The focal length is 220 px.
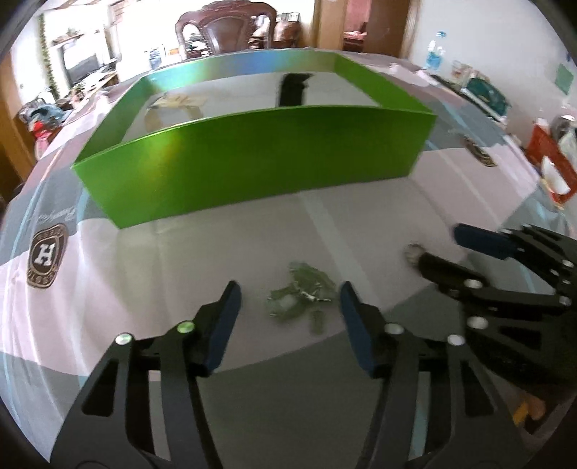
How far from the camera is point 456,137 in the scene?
0.270 meters

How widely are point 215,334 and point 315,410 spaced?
72 mm

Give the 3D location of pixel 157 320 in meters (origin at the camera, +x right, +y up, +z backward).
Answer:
(-0.081, -0.056, -0.111)

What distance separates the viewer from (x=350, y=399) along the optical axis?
0.301 ft

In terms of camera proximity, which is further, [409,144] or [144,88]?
[144,88]

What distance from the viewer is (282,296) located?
0.125m

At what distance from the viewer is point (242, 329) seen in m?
0.114

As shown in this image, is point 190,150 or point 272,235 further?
point 272,235

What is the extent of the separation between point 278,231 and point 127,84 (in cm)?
67.3

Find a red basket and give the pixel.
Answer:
(552,159)

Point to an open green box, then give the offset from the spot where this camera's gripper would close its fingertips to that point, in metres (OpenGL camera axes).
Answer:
[252, 173], offset (-0.024, 0.072, -0.014)

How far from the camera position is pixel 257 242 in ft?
0.481

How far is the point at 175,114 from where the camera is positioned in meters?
0.167

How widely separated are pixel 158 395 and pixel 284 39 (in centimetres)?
282.8

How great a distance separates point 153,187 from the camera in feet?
0.410

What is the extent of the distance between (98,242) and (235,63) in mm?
262

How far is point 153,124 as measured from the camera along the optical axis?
0.573 feet

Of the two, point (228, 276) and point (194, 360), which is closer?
point (194, 360)

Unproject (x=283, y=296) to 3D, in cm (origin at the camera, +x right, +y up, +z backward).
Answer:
(-0.3, -3.9, -12.5)
